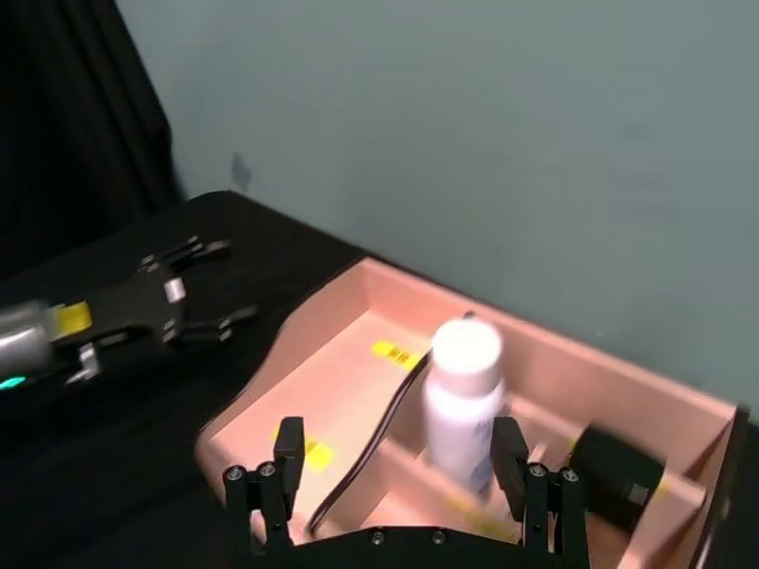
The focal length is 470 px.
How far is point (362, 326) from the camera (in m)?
0.408
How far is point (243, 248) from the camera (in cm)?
69.4
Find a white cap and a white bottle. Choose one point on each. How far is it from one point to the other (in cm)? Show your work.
White cap: pixel (467, 344), depth ≈ 23.3 cm
White bottle: pixel (465, 391), depth ≈ 23.2 cm
Difference across the image ≈ 2.4 cm
Depth difference = 23.3 − 23.2 = 0.1 cm
Straight-line distance = √(difference across the image² + depth difference²) = √(2.4² + 0.1²) = 2.4 cm
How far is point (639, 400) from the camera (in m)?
0.281
